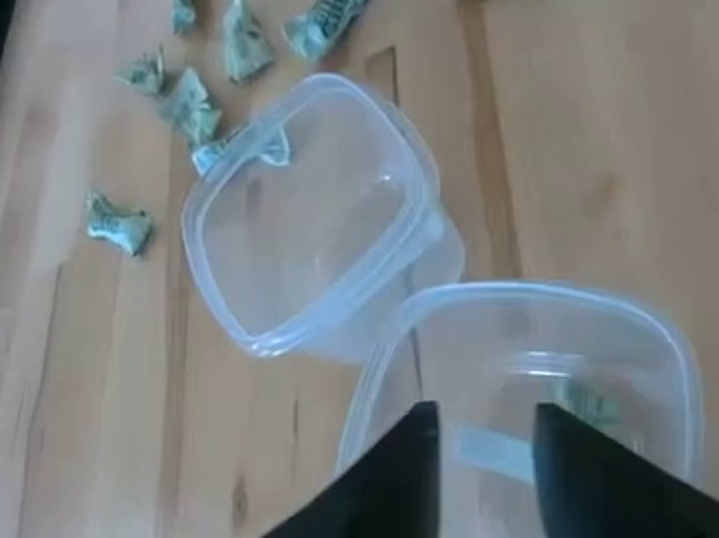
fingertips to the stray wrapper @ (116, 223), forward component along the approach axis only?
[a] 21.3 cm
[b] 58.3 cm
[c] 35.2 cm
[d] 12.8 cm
[a]
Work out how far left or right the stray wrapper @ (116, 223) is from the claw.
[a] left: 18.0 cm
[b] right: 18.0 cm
[a]
